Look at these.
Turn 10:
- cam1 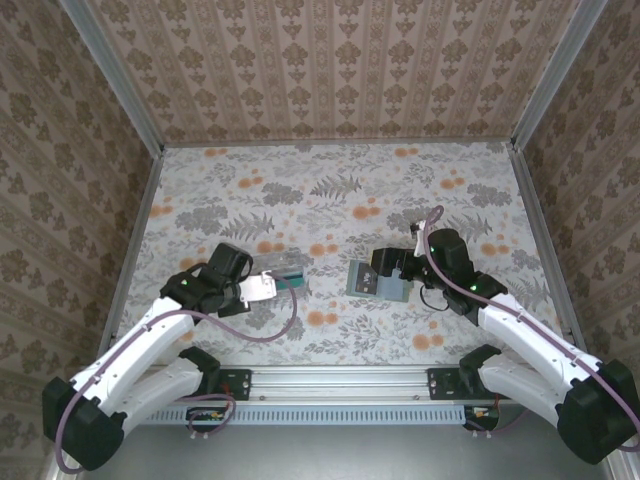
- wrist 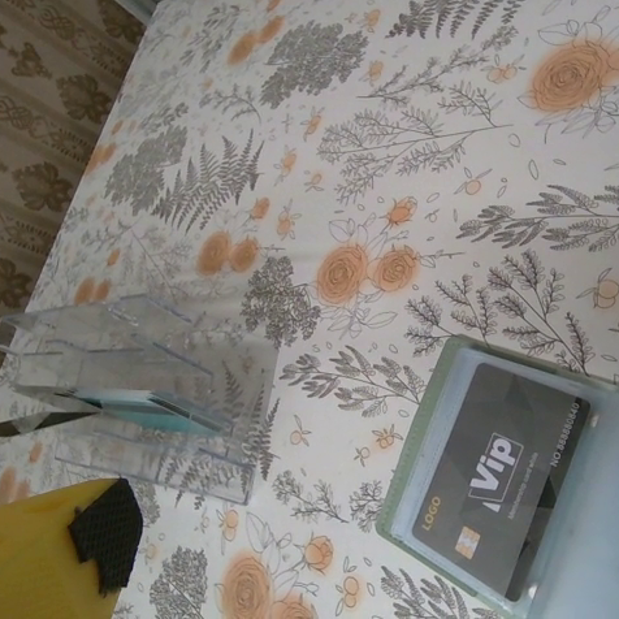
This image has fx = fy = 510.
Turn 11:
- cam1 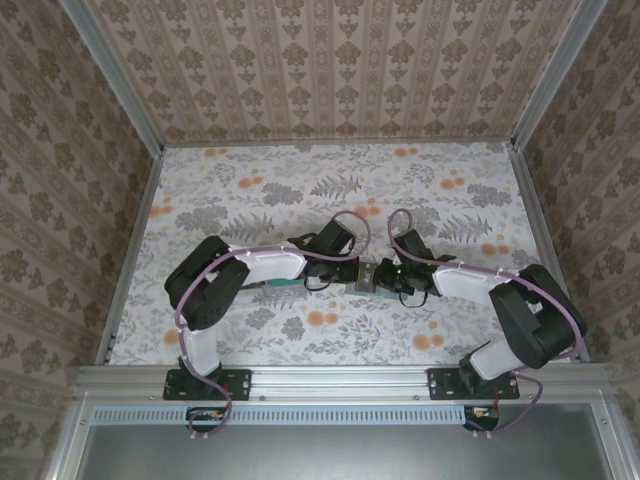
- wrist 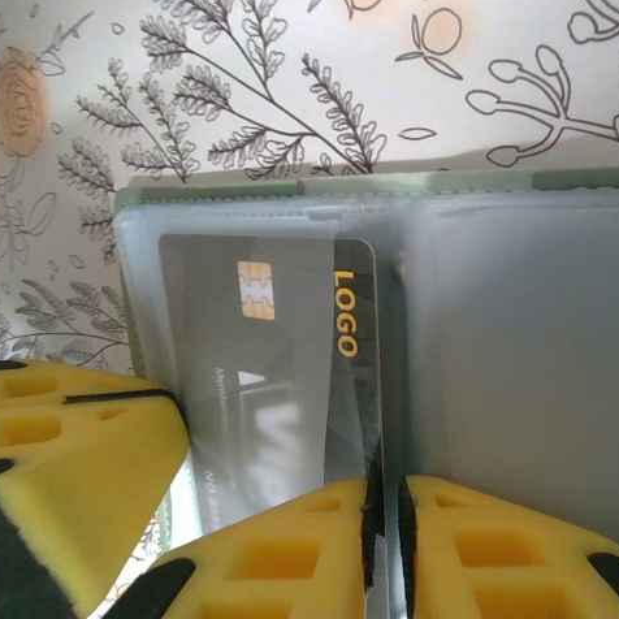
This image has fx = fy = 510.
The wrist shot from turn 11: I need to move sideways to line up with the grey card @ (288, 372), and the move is 0.019 m to the left.
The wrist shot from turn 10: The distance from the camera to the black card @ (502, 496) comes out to 0.214 m.
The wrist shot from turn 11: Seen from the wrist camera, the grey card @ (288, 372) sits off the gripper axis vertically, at 0.019 m up.
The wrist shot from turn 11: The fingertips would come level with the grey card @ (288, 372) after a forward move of 0.014 m.
